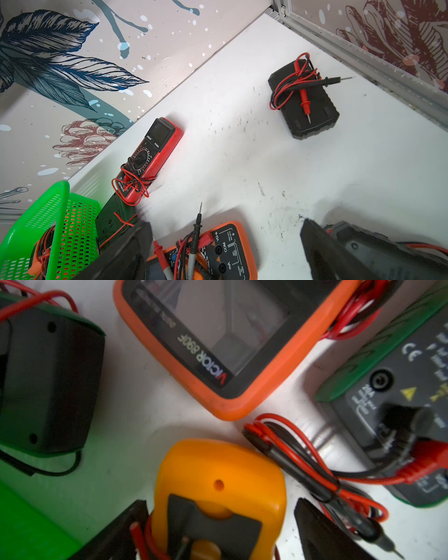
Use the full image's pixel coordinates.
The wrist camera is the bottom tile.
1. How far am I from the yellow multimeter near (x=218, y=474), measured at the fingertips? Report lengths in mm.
~37 mm
